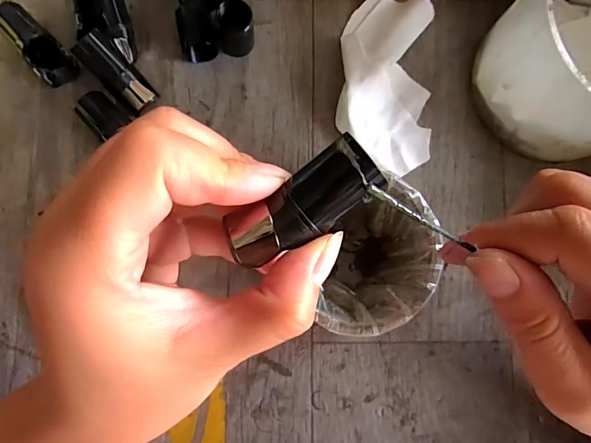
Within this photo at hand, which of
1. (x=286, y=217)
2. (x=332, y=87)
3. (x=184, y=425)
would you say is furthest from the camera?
(x=332, y=87)

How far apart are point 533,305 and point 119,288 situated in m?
0.13

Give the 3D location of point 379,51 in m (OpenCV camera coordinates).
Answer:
(0.054, -0.111, 0.254)

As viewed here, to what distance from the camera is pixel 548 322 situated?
0.415ft

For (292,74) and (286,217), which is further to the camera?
(292,74)

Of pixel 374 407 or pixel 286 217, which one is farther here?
pixel 374 407

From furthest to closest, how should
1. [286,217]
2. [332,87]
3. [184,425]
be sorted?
[332,87] > [184,425] > [286,217]

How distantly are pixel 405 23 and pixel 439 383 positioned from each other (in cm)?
23.3

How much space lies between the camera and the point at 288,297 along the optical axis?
4.54 inches

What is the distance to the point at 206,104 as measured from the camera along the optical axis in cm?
25.2

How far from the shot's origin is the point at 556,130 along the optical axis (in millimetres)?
226

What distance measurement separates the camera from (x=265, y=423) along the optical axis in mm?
237

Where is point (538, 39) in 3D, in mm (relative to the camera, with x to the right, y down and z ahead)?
(123, -92, 200)

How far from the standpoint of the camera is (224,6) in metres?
0.23

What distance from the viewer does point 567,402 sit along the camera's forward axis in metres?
0.13

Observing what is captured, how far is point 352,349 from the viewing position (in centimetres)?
24.4

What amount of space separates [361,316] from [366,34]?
18.4cm

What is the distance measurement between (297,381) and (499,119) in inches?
8.27

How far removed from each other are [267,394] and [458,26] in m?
0.28

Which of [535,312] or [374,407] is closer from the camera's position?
[535,312]

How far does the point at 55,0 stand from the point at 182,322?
0.25 m

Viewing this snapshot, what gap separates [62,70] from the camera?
241mm

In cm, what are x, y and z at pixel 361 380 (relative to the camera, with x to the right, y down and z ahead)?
(4.1, 9.9, 24.3)
